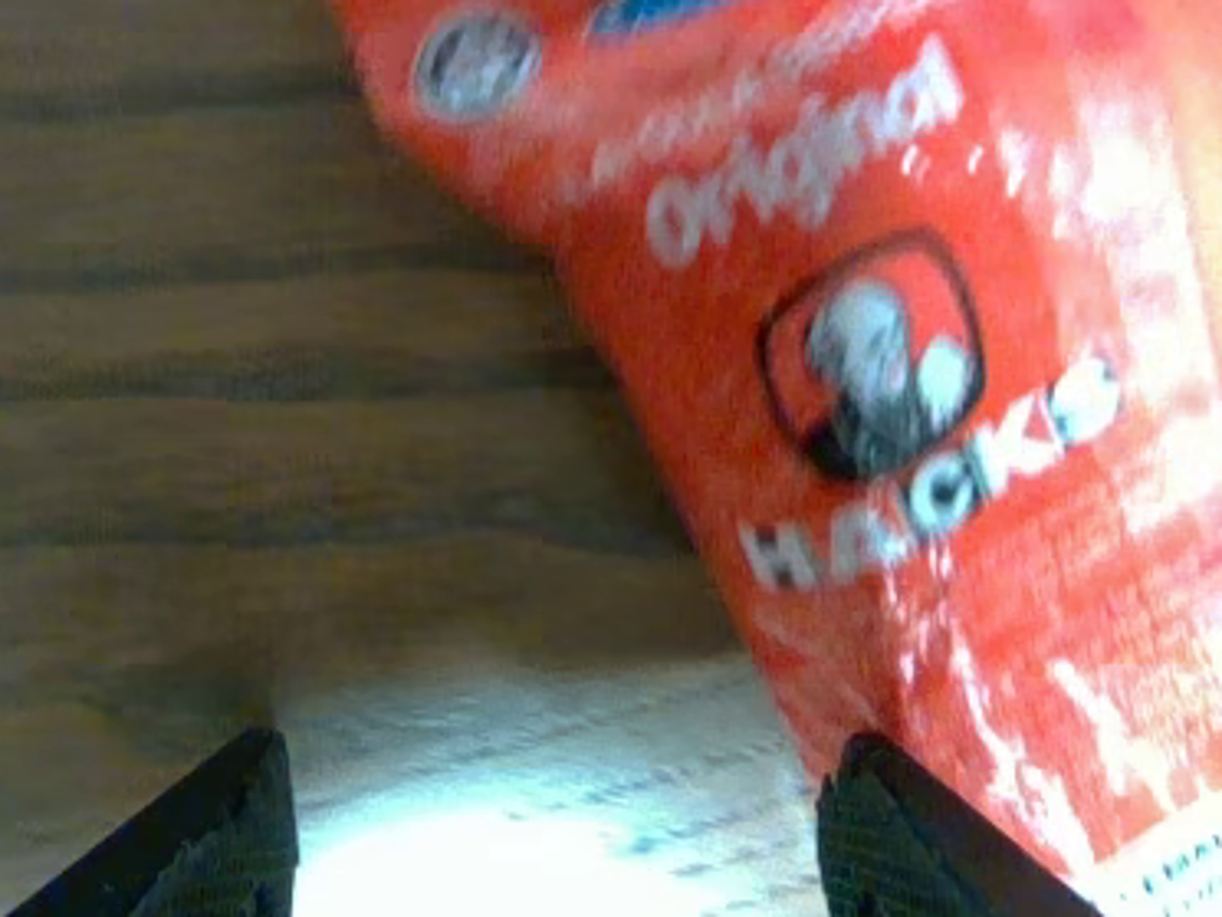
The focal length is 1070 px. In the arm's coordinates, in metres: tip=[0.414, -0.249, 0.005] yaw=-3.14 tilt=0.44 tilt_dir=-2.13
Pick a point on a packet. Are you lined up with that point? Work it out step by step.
Packet: at (1026, 146)
Spot straight below the gripper: (509, 738)
Error right in the image ~ 0.042 m
Error up in the image ~ 0.058 m
Image right, in the arm's axes = (cos(yaw), sin(yaw)) = (cos(-3.14), sin(-3.14)) = (-1.000, -0.002)
Image up, in the arm's axes = (-sin(yaw), cos(yaw)) = (0.002, -1.000)
Move = error right * image right + error up * image up = 0.042 * (-1.000, -0.002) + 0.058 * (0.002, -1.000) = (-0.042, -0.058) m
Target = tip + move = (0.414, -0.249) + (-0.042, -0.058) = (0.372, -0.307) m
Length of the move = sqrt((-0.042)**2 + (-0.058)**2) = 0.072 m
Lined up (within 0.02 m)? 0.072 >= 0.02, so no
